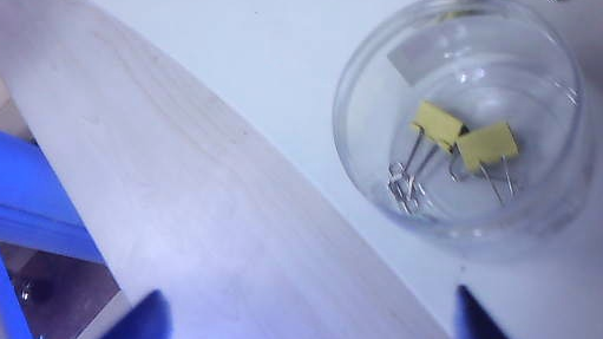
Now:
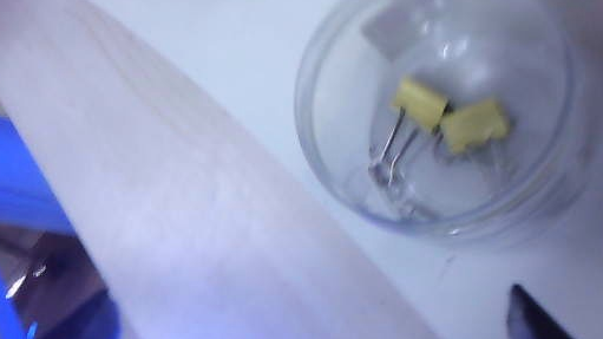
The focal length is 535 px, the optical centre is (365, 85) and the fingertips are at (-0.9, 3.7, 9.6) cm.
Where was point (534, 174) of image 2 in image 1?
[542, 189]
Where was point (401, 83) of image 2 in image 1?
[421, 105]
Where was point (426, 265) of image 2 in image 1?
[441, 273]
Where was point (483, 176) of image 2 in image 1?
[495, 191]
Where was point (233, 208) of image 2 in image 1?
[251, 223]
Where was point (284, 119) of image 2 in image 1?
[317, 135]
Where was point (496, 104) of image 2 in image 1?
[508, 126]
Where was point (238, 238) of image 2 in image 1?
[255, 250]
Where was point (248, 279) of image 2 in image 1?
[264, 289]
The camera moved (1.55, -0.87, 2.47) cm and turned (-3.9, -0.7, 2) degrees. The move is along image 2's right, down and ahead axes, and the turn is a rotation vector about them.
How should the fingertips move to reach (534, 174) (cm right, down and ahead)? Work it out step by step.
Match in image 1: (542, 189)
Lens distortion: small
Without the rotation = (542, 189) rotated by (3.9, 0.7, -2) degrees = (550, 146)
Parallax in y = 146 - 174 = -28 px
Pixels from centre = 146 - 85 = 61 px
Depth = (focal length · move down - pixels from centre · move ahead) / parallax = (535 · (-0.87) - 61 · 2.47) / (-28) = (-465.45 - 150.67) / (-28) = -616.12 / (-28) = 22.0 cm
Right of the camera = (x - centre x) · depth / focal length = (534 - 365) · 22.0 / 535 = 6.9 cm
Down from the camera = (y - centre y) · depth / focal length = (174 - 85) · 22.0 / 535 = 3.7 cm
Offset = (right, down, depth) - fingertips = (6.9, 3.7, 22.0) - (-0.9, 3.7, 9.6) = (7.8, 0.0, 12.4) cm
Between the fingers? no
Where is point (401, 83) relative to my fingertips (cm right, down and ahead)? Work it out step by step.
Match in image 1: (421, 105)
Lens distortion: small
Without the rotation = (421, 105) rotated by (3.9, 0.7, -2) degrees = (428, 66)
Parallax in x = 428 - 401 = 27 px
Pixels from centre = 428 - 365 = 63 px
Depth = (focal length · move right - pixels from centre · move ahead) / parallax = (535 · 1.55 - 63 · 2.47) / 27 = (829.25 - 155.61) / 27 = 673.64 / 27 = 24.9 cm
Right of the camera = (x - centre x) · depth / focal length = (401 - 365) · 24.9 / 535 = 1.7 cm
Down from the camera = (y - centre y) · depth / focal length = (83 - 85) · 24.9 / 535 = -0.1 cm
Offset = (right, down, depth) - fingertips = (1.7, -0.1, 24.9) - (-0.9, 3.7, 9.6) = (2.6, -3.8, 15.3) cm
Between the fingers? no
